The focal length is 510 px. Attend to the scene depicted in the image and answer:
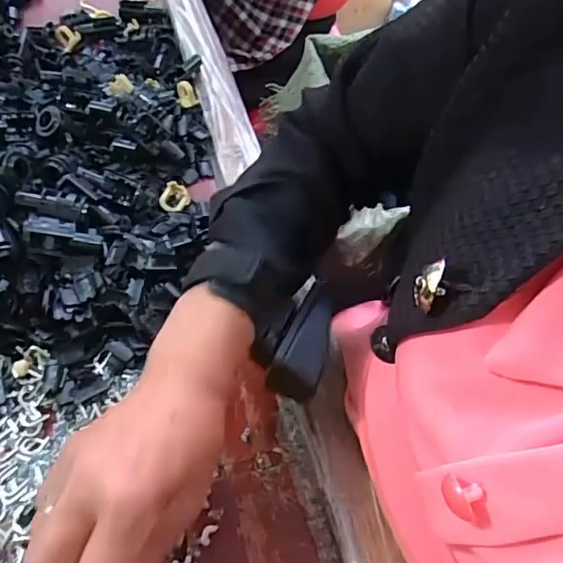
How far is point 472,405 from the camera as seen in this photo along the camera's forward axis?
0.18 m

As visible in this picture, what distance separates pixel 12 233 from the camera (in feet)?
1.09

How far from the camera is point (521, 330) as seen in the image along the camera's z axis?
0.562 feet

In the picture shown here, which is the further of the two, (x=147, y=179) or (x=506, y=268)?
(x=147, y=179)

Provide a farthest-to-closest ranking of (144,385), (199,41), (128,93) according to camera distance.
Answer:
1. (199,41)
2. (128,93)
3. (144,385)

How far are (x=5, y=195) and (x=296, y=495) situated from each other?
28.7cm

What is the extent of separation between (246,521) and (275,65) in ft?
2.19

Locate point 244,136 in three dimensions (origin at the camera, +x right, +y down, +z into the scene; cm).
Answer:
(-4.1, -13.9, 49.2)

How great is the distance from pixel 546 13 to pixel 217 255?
0.550 feet

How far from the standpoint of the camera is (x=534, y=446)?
0.16 meters

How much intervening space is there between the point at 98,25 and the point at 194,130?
0.713 feet

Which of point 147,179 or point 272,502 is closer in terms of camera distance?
point 272,502

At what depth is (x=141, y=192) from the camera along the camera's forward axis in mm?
407

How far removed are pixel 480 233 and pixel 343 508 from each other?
0.19 metres

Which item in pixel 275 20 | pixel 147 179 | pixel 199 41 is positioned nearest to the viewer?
pixel 147 179

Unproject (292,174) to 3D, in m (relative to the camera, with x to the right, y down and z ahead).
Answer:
(0.003, -0.060, 0.292)

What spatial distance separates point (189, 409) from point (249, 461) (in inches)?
4.24

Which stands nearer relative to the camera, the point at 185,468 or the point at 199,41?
the point at 185,468

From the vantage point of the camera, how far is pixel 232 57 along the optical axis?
29.67 inches

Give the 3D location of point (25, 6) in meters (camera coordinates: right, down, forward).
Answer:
(-0.325, -0.345, 0.603)

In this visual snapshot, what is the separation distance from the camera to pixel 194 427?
0.749ft

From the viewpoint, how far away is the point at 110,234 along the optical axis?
14.28 inches

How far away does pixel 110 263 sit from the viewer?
1.148 feet
